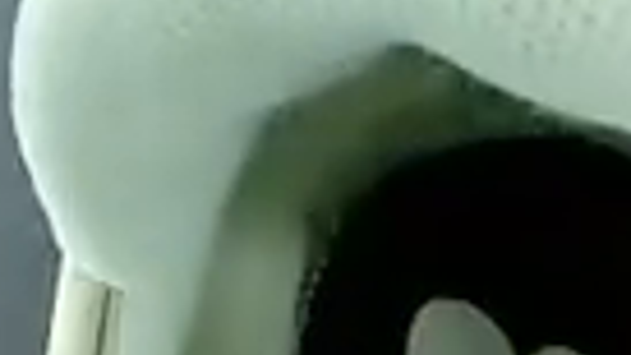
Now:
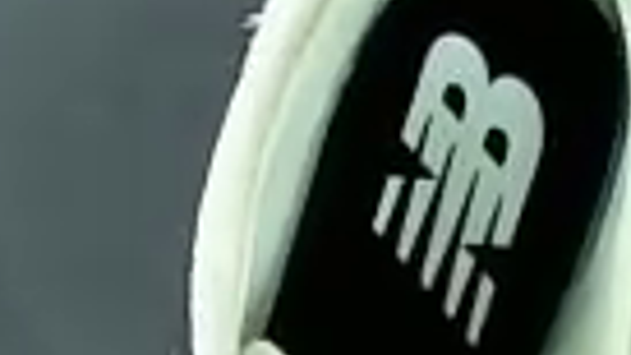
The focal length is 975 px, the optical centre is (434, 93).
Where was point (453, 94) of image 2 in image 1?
out of view
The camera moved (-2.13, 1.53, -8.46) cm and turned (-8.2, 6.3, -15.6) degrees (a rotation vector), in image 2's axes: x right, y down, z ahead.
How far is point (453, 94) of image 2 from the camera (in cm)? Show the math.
Match in image 1: out of view, so can't triangulate
Depth ~ 20.1 cm
